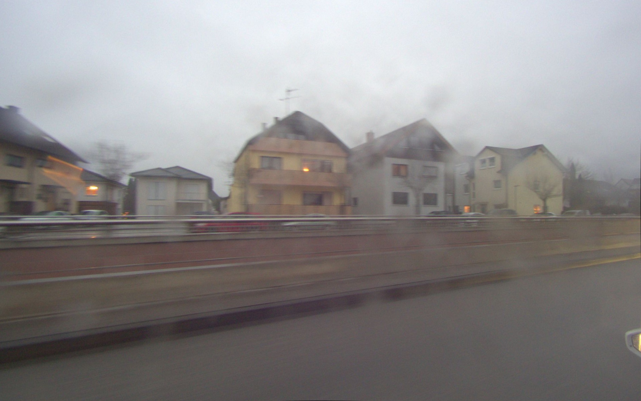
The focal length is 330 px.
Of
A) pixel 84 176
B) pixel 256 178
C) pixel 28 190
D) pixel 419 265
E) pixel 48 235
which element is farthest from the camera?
pixel 84 176

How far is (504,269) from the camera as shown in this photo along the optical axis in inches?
277

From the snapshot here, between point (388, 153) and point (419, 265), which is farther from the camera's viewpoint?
point (388, 153)

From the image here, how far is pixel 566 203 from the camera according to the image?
47156mm

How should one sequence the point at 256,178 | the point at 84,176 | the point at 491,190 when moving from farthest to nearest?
the point at 84,176, the point at 491,190, the point at 256,178

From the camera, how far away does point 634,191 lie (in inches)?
1452

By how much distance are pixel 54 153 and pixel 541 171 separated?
54.6 meters

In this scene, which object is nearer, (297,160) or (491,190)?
(297,160)

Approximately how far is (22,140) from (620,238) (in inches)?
1555

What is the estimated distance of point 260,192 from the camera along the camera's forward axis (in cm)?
2800

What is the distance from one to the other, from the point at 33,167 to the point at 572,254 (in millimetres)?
39054

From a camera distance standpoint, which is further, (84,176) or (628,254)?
(84,176)

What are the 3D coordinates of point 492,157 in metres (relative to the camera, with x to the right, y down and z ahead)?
(20.88, -5.36, 40.54)

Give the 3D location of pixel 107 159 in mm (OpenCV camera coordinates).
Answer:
(-9057, -1735, 13780)

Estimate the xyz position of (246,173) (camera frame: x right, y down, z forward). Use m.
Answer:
(-3.88, -1.41, 16.61)

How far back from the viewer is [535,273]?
24.0ft

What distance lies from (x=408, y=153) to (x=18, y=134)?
35206mm

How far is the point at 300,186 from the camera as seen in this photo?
29.2m

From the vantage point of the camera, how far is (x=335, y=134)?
29.8m

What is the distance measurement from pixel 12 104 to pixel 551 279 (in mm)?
47921

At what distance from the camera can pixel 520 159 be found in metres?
39.7

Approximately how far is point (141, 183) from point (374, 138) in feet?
100

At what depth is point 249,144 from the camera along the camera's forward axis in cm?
2725
